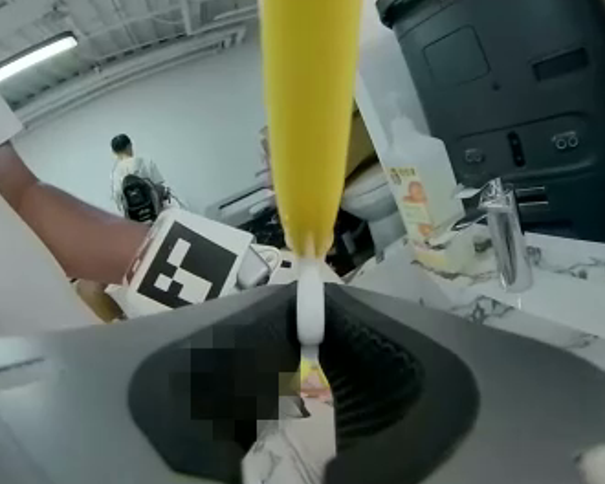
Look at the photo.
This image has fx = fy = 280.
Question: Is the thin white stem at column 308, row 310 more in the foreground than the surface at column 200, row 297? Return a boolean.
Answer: true

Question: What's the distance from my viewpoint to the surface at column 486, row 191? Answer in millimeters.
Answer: 294 mm

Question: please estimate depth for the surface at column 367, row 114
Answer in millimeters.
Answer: 889 mm

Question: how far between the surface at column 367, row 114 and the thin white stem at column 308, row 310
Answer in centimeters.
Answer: 94.1 cm

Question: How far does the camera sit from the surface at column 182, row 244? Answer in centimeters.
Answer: 18.0 cm

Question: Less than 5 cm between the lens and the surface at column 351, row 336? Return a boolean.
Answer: false

